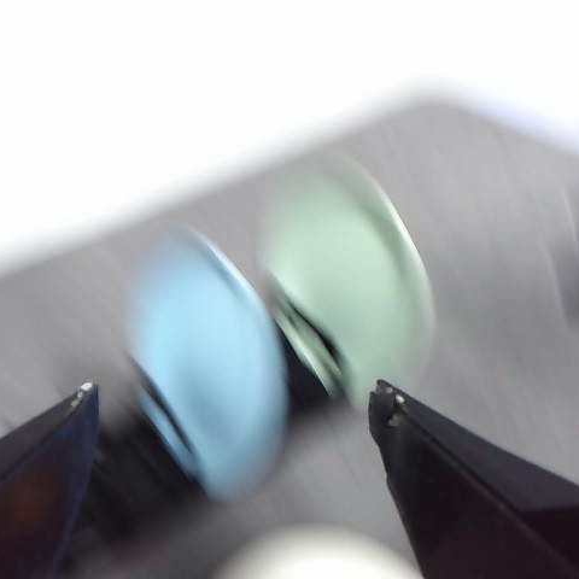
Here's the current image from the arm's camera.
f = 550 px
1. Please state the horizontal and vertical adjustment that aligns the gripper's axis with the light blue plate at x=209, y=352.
23 mm left, 148 mm down
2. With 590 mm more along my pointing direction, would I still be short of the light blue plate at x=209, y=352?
no
